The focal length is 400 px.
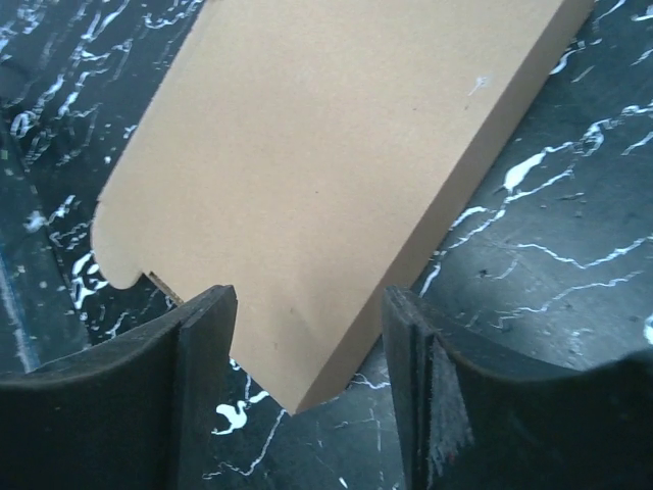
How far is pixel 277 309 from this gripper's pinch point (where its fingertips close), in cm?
5.6

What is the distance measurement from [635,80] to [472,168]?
9.9 cm

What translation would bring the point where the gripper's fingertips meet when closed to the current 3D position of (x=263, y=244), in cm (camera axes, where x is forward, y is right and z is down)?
(6.0, -2.5, -1.9)

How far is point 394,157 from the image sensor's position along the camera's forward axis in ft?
0.62

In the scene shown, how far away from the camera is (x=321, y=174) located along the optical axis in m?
0.20

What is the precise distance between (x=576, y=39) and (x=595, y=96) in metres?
0.04

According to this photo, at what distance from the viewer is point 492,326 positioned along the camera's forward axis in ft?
0.71

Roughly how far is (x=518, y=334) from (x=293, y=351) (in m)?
0.12

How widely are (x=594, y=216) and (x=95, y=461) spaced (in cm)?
23.1

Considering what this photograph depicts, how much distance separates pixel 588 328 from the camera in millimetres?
199

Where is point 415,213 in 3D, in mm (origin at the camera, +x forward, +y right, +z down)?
(181, 40, -16)

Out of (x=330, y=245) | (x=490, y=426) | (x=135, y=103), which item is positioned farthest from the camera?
(x=135, y=103)

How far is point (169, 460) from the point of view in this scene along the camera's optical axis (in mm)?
93

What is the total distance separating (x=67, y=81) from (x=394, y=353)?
44.9 centimetres

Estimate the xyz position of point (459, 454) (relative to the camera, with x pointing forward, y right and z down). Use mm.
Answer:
(75, 25, 39)

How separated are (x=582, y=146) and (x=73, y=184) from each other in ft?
1.36

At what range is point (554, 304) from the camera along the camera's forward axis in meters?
0.21

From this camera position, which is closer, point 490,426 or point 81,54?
point 490,426

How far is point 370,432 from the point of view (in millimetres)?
235

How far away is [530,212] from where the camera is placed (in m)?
0.22

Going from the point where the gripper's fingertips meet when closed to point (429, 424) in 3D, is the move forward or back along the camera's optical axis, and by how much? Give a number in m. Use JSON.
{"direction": "back", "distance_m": 0.053}

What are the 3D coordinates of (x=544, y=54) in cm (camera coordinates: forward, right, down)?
(19.0, 10.4, -9.3)

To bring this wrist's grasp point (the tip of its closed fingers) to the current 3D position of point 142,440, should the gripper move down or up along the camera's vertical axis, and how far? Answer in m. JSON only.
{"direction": "down", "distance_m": 0.021}

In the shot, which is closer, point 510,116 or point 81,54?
point 510,116

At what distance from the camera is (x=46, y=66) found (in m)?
0.43

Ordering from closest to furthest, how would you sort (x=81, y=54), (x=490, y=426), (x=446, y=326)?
(x=490, y=426)
(x=446, y=326)
(x=81, y=54)

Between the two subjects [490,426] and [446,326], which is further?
[446,326]
